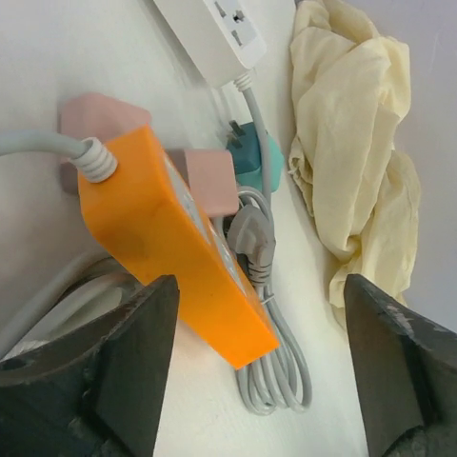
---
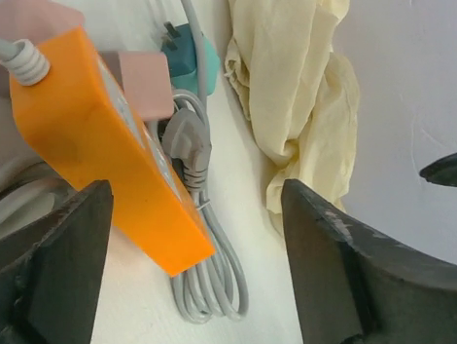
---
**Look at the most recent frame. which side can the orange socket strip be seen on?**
Left

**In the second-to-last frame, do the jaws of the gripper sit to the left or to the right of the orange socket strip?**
Right

